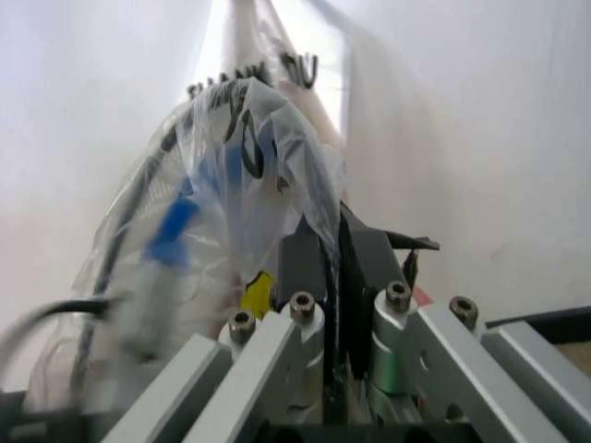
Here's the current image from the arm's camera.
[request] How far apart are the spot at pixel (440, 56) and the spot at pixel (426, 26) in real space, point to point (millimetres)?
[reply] 37 mm.
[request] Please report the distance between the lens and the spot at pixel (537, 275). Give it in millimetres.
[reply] 491 mm.
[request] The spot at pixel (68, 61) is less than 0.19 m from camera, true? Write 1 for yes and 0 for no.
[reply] 0
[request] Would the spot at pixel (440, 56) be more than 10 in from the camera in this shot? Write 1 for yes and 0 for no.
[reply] 1
